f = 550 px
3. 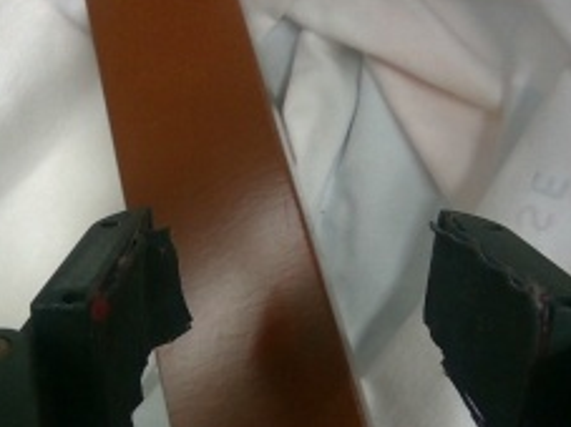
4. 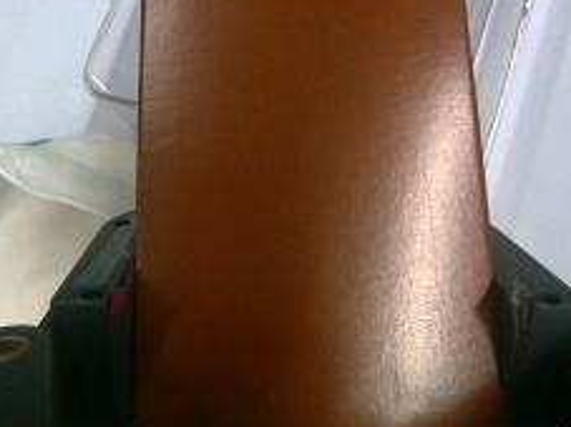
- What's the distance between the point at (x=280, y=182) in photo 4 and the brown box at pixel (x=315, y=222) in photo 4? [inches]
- Around 0.3 inches.
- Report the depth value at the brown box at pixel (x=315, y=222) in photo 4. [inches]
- Around 3.4 inches.
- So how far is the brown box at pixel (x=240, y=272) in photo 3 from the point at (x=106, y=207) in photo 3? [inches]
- Around 4.0 inches.
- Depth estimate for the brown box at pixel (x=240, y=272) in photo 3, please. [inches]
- Around 5.6 inches.
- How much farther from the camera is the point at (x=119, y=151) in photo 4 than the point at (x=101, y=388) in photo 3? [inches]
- 5.7 inches.
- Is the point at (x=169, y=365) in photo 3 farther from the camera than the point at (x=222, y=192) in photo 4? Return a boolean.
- True
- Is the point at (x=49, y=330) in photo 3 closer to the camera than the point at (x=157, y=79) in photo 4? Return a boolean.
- True
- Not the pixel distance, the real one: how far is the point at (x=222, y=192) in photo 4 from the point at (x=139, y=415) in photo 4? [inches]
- Around 1.4 inches.
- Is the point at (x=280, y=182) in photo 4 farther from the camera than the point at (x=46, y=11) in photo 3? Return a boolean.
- False
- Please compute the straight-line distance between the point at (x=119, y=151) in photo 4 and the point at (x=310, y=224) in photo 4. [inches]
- Around 5.9 inches.
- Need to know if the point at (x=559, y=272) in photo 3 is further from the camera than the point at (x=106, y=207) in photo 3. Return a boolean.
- False
